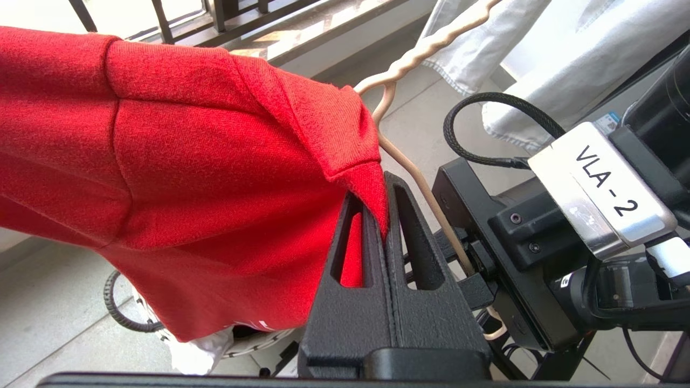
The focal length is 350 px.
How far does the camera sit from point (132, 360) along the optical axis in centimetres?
85.4

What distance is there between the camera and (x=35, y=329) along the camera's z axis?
0.830 meters

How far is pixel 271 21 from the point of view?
3.087 ft

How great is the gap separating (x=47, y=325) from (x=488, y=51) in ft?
3.914

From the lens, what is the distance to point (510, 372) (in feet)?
1.639

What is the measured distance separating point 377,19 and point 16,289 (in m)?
1.277

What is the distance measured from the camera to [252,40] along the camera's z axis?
932mm

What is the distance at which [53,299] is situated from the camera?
0.857m

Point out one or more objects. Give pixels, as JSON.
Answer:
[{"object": "laundry basket", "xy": [253, 345]}, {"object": "garment", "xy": [188, 162]}]

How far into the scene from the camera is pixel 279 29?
0.967 meters

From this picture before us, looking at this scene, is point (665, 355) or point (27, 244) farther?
point (665, 355)

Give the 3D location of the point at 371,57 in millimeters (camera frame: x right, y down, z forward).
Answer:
(104, -553, 1368)

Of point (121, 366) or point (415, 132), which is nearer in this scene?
point (121, 366)

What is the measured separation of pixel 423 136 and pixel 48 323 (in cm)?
123.0

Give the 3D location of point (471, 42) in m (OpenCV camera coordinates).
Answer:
(0.272, -0.337, 0.749)

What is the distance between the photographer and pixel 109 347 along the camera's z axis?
85.1cm

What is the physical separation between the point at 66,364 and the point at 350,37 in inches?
47.02

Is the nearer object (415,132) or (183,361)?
(183,361)
